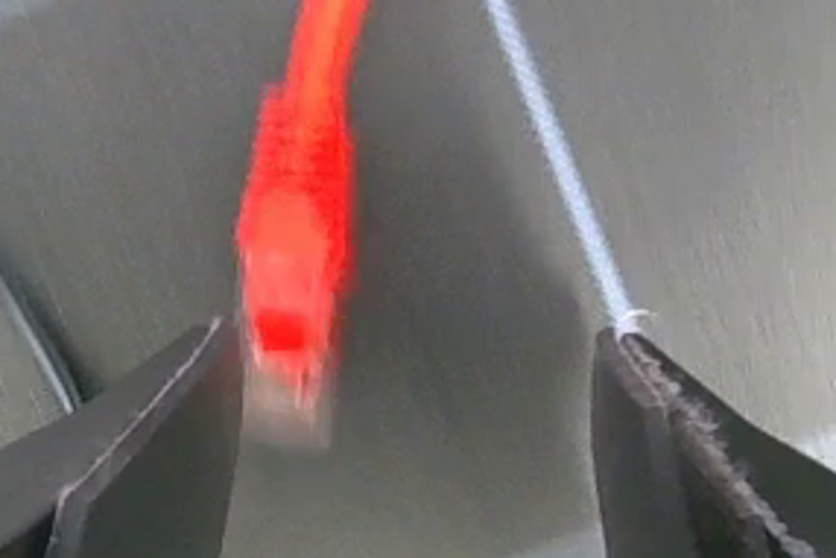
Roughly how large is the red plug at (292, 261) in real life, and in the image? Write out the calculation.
Physical span ≈ 4.6 cm
Edges: (286, 439), (298, 117)
Span in the image = √((298 − 286)² + (439 − 117)²) = 322 px
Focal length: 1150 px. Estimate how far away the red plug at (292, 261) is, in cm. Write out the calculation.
Depth = focal length × physical span / span in the image = 1150 × 4.6 / 322 = 16.4 cm
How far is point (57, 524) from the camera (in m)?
0.081
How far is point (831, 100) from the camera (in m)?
0.158
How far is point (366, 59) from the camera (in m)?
0.158
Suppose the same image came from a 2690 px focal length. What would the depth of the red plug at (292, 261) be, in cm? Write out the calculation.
Depth = focal length × physical span / span in the image = 2690 × 4.6 / 322 = 38.4 cm
